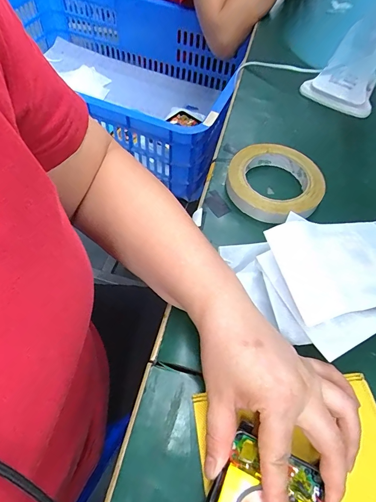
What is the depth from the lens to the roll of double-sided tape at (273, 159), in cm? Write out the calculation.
Edge pixels: (225, 183), (325, 183)
Physical size across the line of sight ≈ 12.3 cm
Size in pixels = 325 − 225 = 100 px
Focal length ≈ 340 px
Depth = focal length × physical size ÷ size in pixels = 340 × 12.3 ÷ 100 = 41.8 cm
